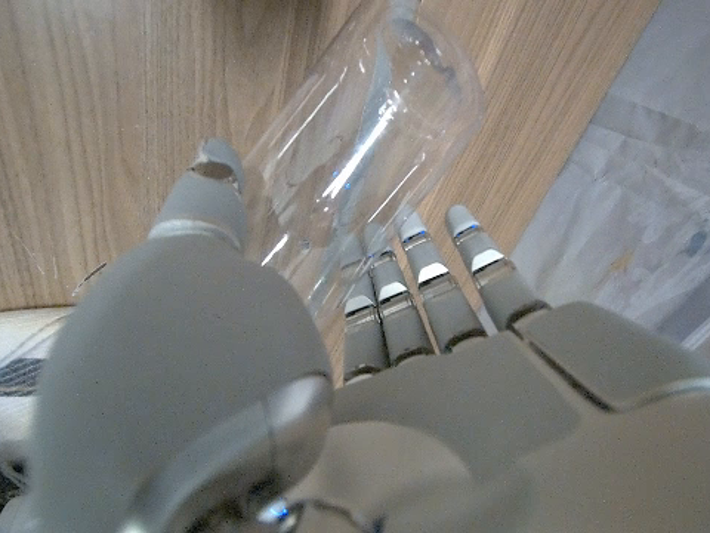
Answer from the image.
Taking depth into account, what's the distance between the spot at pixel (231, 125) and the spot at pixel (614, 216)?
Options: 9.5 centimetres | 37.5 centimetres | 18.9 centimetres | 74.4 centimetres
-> 37.5 centimetres
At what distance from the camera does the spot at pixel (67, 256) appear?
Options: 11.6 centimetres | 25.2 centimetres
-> 25.2 centimetres
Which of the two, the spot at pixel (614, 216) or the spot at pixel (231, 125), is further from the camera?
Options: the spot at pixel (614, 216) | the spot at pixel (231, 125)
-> the spot at pixel (614, 216)
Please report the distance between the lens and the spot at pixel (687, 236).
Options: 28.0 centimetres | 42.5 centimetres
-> 28.0 centimetres
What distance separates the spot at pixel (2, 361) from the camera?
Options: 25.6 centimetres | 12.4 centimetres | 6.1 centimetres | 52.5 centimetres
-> 25.6 centimetres
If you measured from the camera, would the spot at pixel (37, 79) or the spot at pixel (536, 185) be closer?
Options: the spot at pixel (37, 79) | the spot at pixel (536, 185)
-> the spot at pixel (37, 79)
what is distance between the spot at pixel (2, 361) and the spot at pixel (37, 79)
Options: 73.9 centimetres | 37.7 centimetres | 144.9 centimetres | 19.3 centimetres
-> 19.3 centimetres
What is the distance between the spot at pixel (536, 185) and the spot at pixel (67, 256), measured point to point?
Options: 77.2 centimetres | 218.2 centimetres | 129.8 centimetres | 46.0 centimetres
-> 46.0 centimetres
